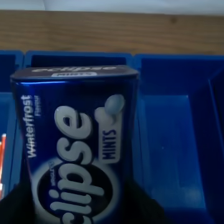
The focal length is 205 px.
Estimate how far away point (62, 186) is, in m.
0.065
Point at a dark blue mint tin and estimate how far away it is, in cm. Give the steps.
Location: (75, 143)
Endpoints: (23, 146), (130, 144)
Size in pixels = sqrt((130 - 23)**2 + (146 - 144)**2) = 107 px
Actual size ~ 3.3 cm
Depth = focal length * actual size / size in pixels = 205 * 3.3 / 107 = 6.3 cm
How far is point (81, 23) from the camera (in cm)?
29.6
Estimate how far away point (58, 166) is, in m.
0.063
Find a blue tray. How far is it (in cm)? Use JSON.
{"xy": [184, 59], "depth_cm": 18.9}
